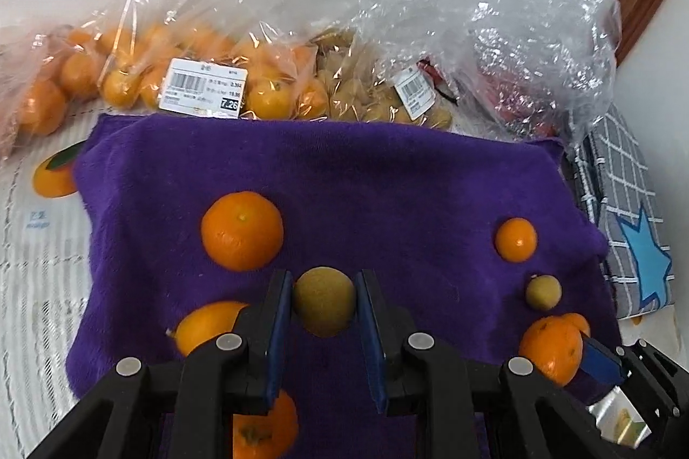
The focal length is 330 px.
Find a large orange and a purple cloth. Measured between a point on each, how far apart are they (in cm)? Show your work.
Large orange: pixel (242, 227), depth ~ 15.0 cm
Purple cloth: pixel (407, 203), depth ~ 21.8 cm
Gap in the image plane ~ 9.4 cm
Depth gap = 21.8 - 15.0 = 6.8 cm
Straight-line distance = sqrt(gap in the image plane**2 + depth gap**2) = sqrt(9.4**2 + 6.8**2) = 11.6 cm
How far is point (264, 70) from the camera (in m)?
0.206
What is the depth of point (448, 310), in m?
0.183
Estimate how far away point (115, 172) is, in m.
0.143
